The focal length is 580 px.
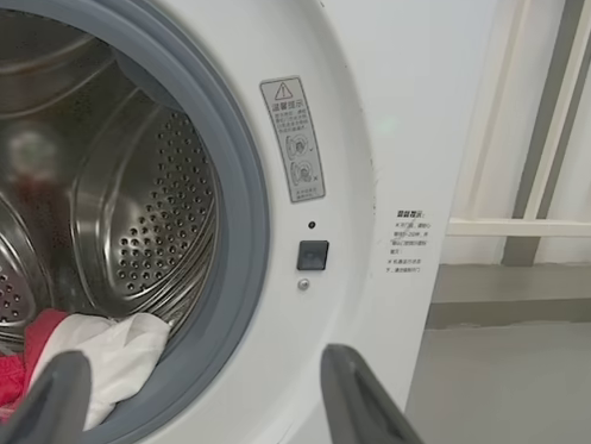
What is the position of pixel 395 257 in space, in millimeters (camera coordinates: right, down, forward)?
(71, 27, 429)

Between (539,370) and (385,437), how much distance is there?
1.448 metres

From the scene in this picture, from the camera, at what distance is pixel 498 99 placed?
1565 millimetres

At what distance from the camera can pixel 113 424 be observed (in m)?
0.406

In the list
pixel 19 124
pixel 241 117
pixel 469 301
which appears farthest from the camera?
pixel 469 301

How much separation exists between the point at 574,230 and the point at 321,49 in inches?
66.21

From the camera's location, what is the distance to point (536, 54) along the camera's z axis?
177.5 cm

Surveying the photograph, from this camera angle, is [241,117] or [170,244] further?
[170,244]

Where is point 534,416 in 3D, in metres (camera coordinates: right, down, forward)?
(0.476, 0.388, 1.175)

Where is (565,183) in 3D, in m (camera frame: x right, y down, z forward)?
(0.821, -0.107, 1.916)

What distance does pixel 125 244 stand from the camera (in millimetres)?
739

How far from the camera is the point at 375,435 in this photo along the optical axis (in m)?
0.082

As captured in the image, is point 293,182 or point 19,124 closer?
point 293,182

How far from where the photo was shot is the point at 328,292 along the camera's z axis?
43.8 cm

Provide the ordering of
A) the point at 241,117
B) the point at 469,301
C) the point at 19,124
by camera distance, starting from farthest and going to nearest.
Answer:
1. the point at 469,301
2. the point at 19,124
3. the point at 241,117

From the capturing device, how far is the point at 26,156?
2.215ft

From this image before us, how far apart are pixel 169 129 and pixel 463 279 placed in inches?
48.38

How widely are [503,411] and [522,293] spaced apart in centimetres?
56.7

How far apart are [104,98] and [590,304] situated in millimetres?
1517

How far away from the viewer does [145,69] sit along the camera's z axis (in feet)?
1.145

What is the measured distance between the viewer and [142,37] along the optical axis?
0.341 metres

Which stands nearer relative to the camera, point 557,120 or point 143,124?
point 143,124

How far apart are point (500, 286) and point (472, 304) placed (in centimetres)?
18.9
